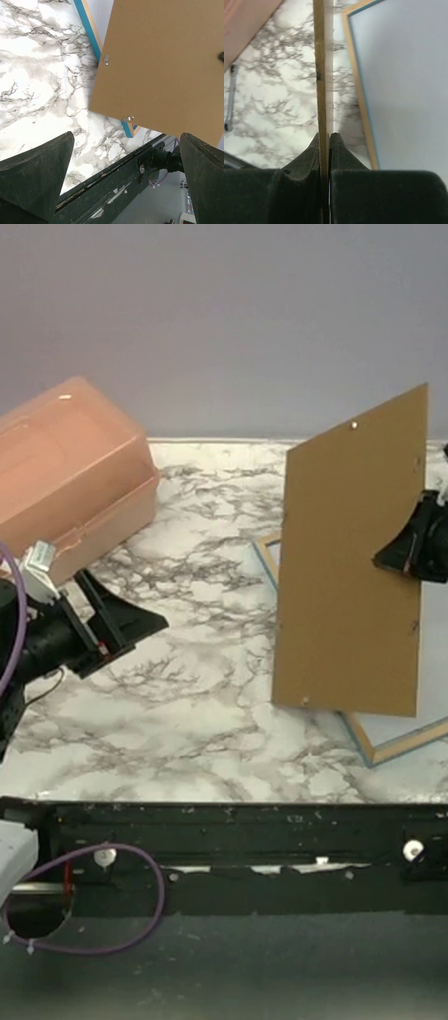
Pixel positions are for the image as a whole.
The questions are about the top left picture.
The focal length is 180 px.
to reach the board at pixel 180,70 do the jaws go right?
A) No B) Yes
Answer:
B
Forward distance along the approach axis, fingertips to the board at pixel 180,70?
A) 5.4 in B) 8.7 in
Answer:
B
